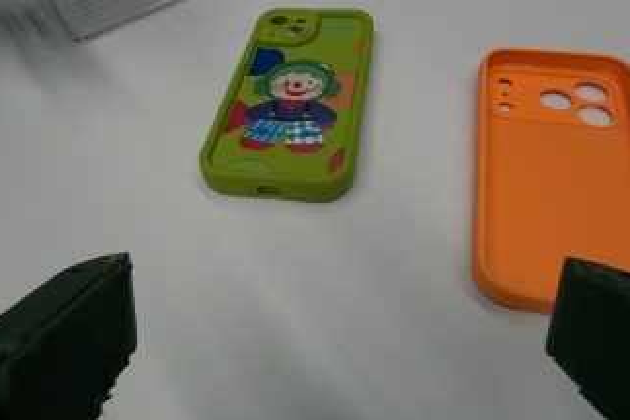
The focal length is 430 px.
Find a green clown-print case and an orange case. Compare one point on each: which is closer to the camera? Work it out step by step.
Green clown-print case: pixel (281, 141), depth ≈ 21.0 cm
Orange case: pixel (572, 192), depth ≈ 18.8 cm
Depths: 18.8 < 21.0
Closer: orange case
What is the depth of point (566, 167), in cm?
19.7
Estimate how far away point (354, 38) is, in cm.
25.7
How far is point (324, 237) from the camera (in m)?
0.189
